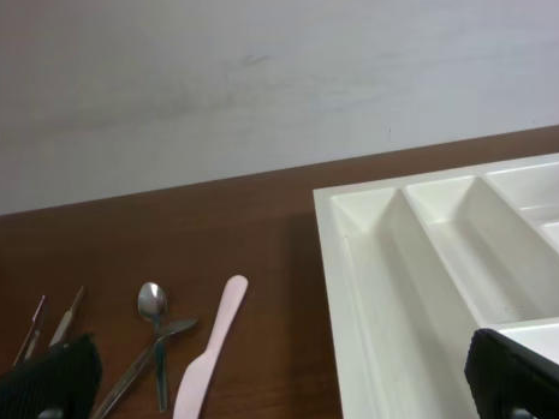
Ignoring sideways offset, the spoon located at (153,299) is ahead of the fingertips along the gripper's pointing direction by 8.8 in.
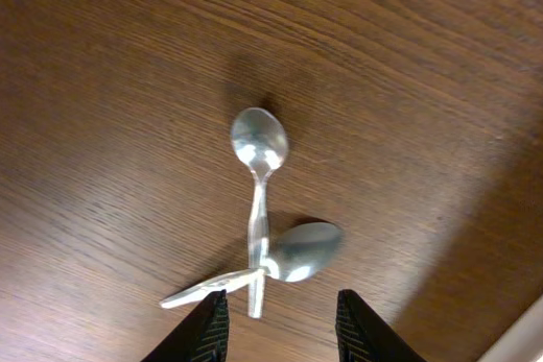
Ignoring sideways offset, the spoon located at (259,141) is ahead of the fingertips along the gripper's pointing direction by 3.3 in.
